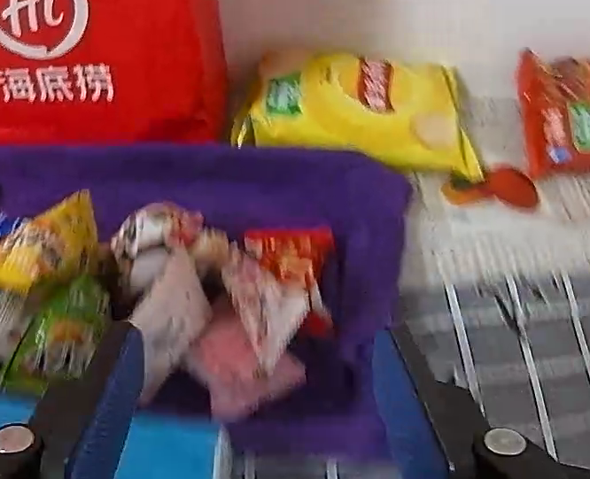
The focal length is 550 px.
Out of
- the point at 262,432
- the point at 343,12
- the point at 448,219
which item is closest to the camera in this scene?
the point at 262,432

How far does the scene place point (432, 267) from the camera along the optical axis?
354mm

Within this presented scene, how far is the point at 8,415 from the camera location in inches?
8.71

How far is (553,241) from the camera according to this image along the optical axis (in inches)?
14.71

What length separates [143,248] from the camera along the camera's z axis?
29.0 centimetres

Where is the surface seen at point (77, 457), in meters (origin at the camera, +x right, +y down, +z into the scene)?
(-0.033, 0.034, 0.074)

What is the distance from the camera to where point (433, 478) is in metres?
0.079

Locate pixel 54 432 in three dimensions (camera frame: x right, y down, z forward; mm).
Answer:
(-38, 32, 78)

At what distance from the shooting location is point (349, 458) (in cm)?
27.0

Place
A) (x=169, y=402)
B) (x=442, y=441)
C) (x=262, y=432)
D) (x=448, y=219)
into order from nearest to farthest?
1. (x=442, y=441)
2. (x=262, y=432)
3. (x=169, y=402)
4. (x=448, y=219)

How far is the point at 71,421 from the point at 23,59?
13.09 inches

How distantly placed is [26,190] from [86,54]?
12.9 centimetres

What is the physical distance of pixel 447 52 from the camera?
0.456 metres

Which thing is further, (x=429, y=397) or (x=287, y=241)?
(x=287, y=241)

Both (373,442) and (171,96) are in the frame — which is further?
(171,96)

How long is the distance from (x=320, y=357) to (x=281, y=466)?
0.065 metres

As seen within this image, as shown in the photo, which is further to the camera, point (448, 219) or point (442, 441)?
point (448, 219)

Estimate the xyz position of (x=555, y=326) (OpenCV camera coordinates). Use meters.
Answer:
(0.166, 0.058, 0.320)

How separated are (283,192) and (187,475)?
221 mm

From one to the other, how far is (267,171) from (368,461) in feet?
0.683

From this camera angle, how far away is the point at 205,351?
28.8 centimetres

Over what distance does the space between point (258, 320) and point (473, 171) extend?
0.219 m

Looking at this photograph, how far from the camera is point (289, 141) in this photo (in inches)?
15.47
